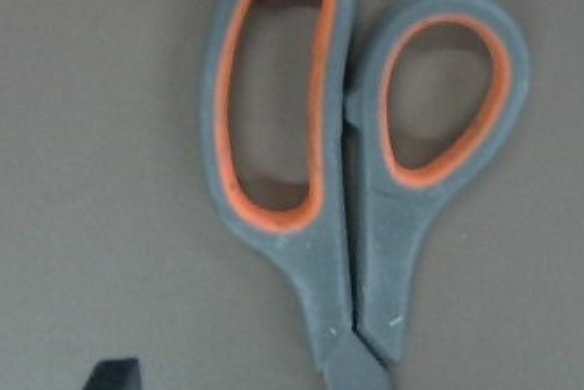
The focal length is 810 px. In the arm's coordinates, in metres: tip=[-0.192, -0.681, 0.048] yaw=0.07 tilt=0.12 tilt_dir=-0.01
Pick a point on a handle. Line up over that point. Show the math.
Handle: pixel (303, 240)
Going straight down, the gripper lands at: (354, 295)
Offset right in the picture: about -0.012 m
Offset up in the picture: about 0.015 m
Picture right, in the arm's axes = (cos(yaw), sin(yaw)) = (cos(0.07), sin(0.07)) = (0.998, 0.070)
Picture up, in the arm's axes = (-sin(yaw), cos(yaw)) = (-0.070, 0.998)
Move = offset right * picture right + offset up * picture up = -0.012 * (0.998, 0.070) + 0.015 * (-0.070, 0.998) = (-0.013, 0.014) m
Target = tip + move = (-0.192, -0.681) + (-0.013, 0.014) = (-0.205, -0.667) m
Length of the move = sqrt((-0.013)^2 + 0.014^2) = 0.019 m
Already lined up (within 0.02 m)? 0.019 < 0.02, so yes
